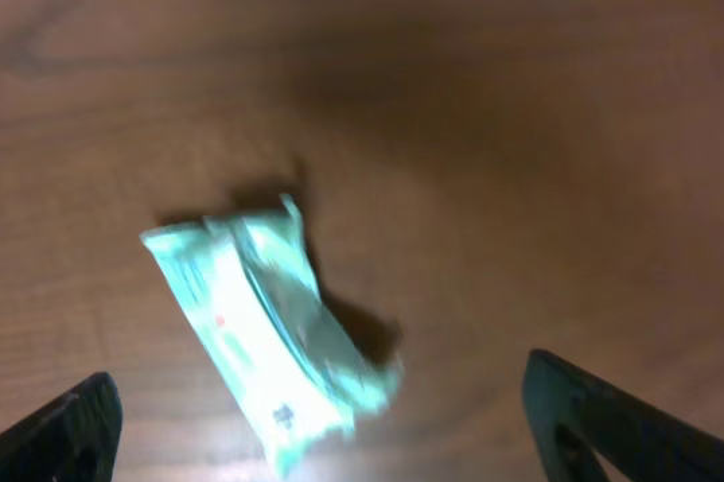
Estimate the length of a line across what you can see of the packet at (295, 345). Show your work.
Real size ≈ 12.8 cm
Opposite edges: (222, 217), (347, 436)
Size in the image = sqrt((347 - 222)^2 + (436 - 217)^2) = 252 px
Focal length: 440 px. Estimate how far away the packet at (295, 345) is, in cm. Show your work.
Distance = focal length * real size / size in the image = 440 * 12.8 / 252 = 22.3 cm
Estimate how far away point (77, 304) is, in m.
0.224
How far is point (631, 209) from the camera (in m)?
0.215
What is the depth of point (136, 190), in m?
0.222
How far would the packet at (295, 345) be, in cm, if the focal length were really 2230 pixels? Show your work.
Distance = focal length * real size / size in the image = 2230 * 12.8 / 252 = 113.3 cm
